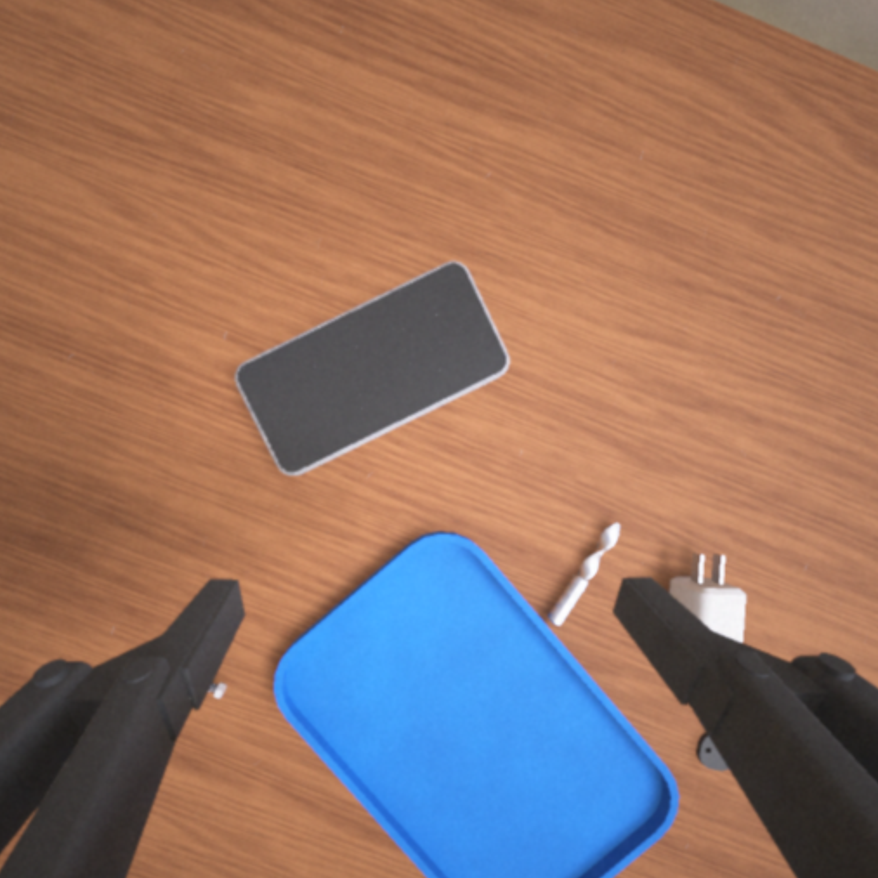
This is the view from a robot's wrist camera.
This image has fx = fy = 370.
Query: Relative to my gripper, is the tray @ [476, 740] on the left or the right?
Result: right
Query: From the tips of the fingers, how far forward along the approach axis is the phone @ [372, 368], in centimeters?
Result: 15.9 cm
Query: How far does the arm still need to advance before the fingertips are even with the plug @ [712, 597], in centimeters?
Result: 9.1 cm
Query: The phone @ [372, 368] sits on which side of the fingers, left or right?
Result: left
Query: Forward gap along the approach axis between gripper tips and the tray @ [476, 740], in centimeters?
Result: 7.8 cm
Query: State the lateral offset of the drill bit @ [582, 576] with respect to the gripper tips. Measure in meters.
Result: right by 0.109 m
